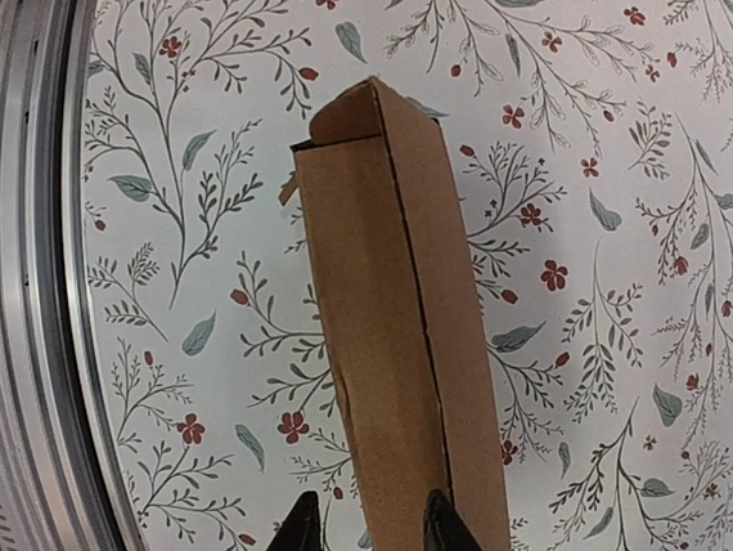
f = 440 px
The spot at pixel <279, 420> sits 9 in from the camera.
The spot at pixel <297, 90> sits 9 in from the camera.
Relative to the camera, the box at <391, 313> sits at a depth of 5 in.
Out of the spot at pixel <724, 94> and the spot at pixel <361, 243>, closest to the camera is the spot at pixel <361, 243>.
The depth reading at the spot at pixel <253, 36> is 9 in.
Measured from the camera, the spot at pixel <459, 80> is 9 in away.
